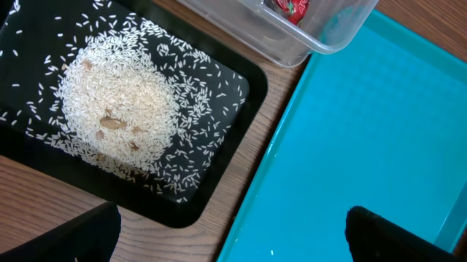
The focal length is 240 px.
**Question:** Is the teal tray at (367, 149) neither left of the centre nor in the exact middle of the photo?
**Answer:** yes

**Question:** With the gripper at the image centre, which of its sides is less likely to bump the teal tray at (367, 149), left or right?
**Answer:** left

